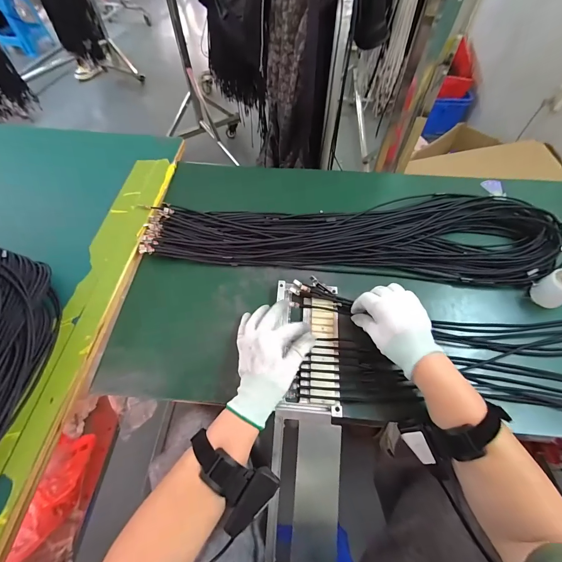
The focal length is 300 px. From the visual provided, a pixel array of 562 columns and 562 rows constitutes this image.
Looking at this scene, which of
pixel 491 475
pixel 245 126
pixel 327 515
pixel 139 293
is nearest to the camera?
pixel 491 475

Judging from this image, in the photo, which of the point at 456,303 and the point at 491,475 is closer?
the point at 491,475

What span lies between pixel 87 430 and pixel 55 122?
6.884ft

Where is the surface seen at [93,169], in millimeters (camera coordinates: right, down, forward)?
(-533, -316, 826)

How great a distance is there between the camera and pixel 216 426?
376mm

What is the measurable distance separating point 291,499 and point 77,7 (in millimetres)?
2657

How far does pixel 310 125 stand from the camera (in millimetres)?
900

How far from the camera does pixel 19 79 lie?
1714 millimetres

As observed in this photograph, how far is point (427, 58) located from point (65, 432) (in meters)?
1.125

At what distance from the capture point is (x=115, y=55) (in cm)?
204.0

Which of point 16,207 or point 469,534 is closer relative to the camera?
point 469,534

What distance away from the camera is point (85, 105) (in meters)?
2.069

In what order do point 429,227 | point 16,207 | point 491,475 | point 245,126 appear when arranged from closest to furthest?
point 491,475, point 429,227, point 16,207, point 245,126

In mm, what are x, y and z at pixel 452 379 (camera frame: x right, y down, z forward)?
(206, 118, 364)

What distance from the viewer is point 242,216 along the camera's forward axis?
1.852ft

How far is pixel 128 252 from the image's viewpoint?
52.7 centimetres

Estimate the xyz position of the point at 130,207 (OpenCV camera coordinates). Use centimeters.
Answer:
(-29.8, -14.5, 58.0)

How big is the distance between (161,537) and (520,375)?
0.510m

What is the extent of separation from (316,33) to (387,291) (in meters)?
0.678

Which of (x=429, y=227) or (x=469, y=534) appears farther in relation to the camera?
(x=429, y=227)

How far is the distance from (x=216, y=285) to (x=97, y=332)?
196 mm

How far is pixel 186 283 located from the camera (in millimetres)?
515

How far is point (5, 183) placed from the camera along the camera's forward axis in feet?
2.315
